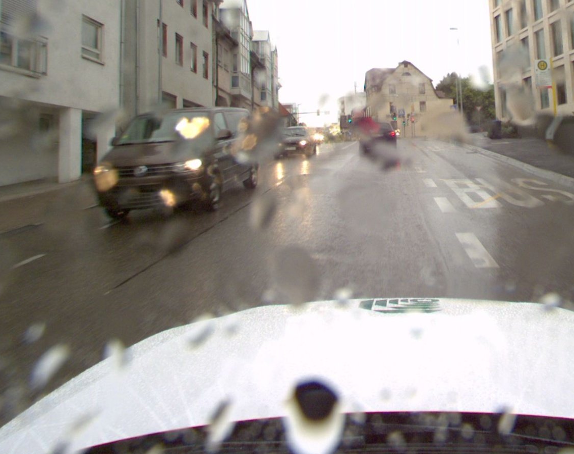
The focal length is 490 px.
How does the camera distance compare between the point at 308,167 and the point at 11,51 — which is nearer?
the point at 11,51

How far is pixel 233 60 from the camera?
1219 inches

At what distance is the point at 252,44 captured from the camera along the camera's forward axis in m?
39.4

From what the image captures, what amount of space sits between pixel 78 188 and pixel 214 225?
7.54m

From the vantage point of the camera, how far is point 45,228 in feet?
31.1

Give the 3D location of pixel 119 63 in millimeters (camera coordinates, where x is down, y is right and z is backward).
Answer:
(-5477, -5535, -17423)

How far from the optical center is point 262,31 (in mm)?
41128

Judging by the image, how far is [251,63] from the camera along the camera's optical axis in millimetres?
37071

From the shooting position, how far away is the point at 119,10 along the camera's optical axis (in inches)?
678

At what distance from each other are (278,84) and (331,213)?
40.6 metres

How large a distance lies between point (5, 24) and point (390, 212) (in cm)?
1049

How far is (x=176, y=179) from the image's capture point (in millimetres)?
9283

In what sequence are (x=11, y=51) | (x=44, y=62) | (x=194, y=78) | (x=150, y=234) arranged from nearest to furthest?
1. (x=150, y=234)
2. (x=11, y=51)
3. (x=44, y=62)
4. (x=194, y=78)

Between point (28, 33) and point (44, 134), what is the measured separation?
183 inches

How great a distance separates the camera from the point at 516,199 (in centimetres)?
829

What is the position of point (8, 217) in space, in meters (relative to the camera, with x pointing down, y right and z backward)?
(-0.32, -4.96, -10.61)

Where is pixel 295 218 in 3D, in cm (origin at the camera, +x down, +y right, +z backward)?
(-14, 19, -785)

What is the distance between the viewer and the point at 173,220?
893cm

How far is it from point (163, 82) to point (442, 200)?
15418 millimetres

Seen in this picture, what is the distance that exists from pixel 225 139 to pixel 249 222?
2.57 meters

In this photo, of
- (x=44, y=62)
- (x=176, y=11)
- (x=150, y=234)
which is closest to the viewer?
(x=150, y=234)

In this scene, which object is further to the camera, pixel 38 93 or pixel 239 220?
pixel 38 93

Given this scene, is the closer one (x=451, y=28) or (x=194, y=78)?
(x=194, y=78)
